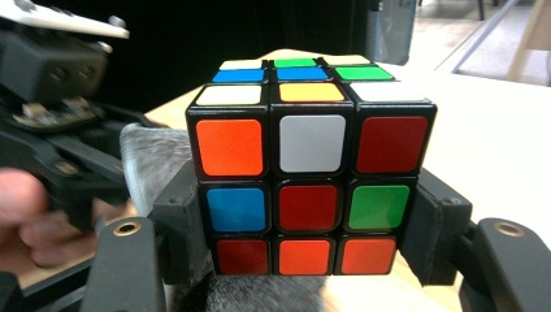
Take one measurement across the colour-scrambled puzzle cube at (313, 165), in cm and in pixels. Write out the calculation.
Actual size ≈ 6.1 cm
Endpoints: (196, 168), (421, 163)
Size in the image = sqrt((421 - 196)^2 + (168 - 163)^2) = 225 px
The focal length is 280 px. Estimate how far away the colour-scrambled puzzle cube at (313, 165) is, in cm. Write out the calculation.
Depth = focal length * actual size / size in the image = 280 * 6.1 / 225 = 7.6 cm
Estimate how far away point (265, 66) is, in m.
0.099
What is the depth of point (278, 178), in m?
0.077
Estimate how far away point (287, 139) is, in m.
0.072
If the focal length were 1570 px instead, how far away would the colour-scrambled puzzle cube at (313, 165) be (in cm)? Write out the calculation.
Depth = focal length * actual size / size in the image = 1570 * 6.1 / 225 = 42.6 cm
